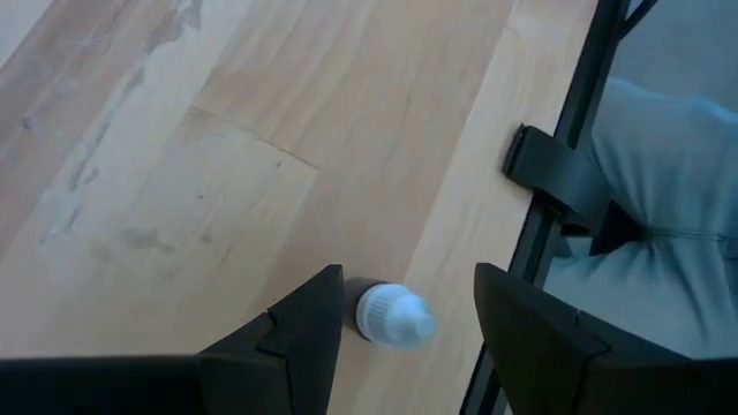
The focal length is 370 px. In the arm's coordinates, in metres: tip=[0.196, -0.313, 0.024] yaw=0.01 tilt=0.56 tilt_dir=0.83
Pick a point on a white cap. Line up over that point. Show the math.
White cap: pixel (396, 322)
Going straight down, the gripper lands at: (369, 267)
Offset right in the picture ~ -0.003 m
Offset up in the picture ~ -0.013 m
Picture right, in the arm's axes = (cos(yaw), sin(yaw)) = (cos(0.01), sin(0.01)) = (1.000, 0.010)
Picture up, in the arm's axes = (-sin(yaw), cos(yaw)) = (-0.010, 1.000)
Move = offset right * picture right + offset up * picture up = -0.003 * (1.000, 0.010) + (-0.013) * (-0.010, 1.000) = (-0.003, -0.013) m
Goal = tip + move = (0.196, -0.313) + (-0.003, -0.013) = (0.193, -0.326) m
Length of the move = sqrt((-0.003)**2 + (-0.013)**2) = 0.013 m
Lined up already (within 0.02 m)? 0.013 < 0.02, so yes
